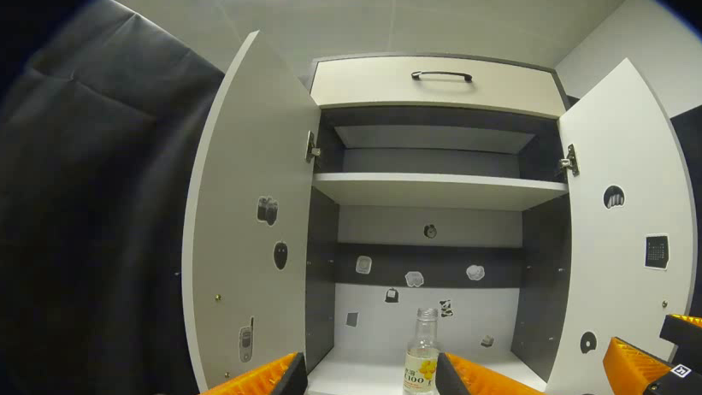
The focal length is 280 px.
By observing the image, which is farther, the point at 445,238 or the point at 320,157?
the point at 445,238

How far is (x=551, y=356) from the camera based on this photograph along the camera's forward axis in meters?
0.324

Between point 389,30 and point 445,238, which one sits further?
point 389,30

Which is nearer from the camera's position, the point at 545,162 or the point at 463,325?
the point at 545,162

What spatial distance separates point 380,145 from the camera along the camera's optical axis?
2.334 feet

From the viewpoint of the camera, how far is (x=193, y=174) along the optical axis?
0.216 m

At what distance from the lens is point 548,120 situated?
0.428 meters

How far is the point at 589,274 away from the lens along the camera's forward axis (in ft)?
0.931

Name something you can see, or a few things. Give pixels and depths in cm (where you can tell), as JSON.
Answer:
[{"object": "dark handle", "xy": [442, 74], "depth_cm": 47.4}, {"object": "clear bottle", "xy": [421, 354]}]

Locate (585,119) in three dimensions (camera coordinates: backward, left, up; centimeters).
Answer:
(-31.7, -38.3, 17.3)

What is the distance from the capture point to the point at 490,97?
1.451ft

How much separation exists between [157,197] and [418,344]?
746mm

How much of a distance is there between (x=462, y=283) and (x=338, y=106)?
0.544 m

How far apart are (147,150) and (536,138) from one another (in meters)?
0.969

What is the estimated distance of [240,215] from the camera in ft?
0.883

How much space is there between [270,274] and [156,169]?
0.566 metres

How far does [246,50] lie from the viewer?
0.834ft

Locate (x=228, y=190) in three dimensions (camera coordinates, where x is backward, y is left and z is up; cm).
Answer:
(-25.1, 12.0, 1.1)
